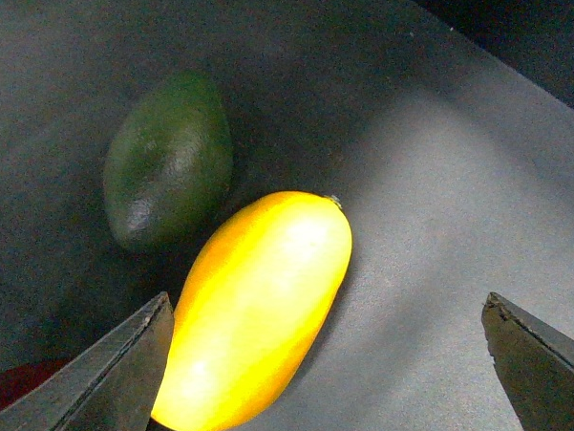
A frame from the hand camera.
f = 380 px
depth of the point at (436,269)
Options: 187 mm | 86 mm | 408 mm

187 mm

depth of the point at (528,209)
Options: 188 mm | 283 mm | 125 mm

188 mm

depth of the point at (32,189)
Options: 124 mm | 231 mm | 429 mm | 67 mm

231 mm

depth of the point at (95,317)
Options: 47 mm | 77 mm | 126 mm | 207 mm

207 mm

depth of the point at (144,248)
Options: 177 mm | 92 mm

177 mm

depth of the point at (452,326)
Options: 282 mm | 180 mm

180 mm

